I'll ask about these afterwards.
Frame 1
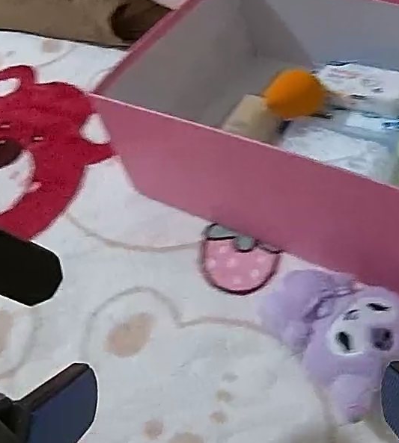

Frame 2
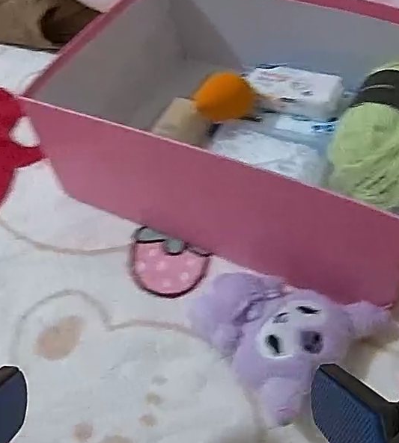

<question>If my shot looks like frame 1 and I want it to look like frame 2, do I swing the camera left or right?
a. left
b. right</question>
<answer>b. right</answer>
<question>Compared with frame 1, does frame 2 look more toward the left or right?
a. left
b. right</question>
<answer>b. right</answer>
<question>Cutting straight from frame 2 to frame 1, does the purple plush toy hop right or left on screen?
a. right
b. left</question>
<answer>a. right</answer>
